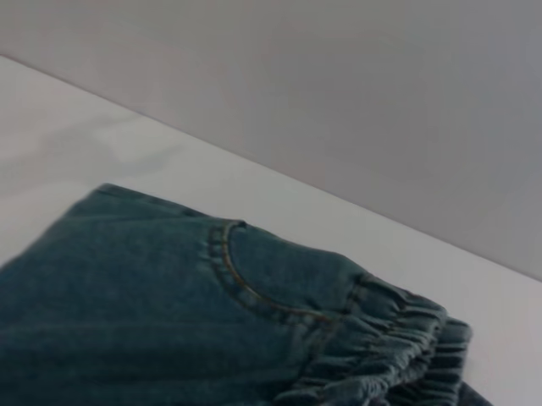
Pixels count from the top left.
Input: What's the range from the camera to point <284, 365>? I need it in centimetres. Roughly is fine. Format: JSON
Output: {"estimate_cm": 25}
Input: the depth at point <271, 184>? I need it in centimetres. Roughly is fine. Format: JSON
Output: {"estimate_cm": 41}
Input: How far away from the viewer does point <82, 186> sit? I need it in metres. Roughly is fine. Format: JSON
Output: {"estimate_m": 0.40}
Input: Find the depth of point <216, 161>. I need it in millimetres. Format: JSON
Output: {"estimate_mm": 435}
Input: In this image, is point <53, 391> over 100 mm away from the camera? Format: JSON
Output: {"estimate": true}
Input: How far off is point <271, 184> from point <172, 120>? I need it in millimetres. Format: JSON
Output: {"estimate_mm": 124}
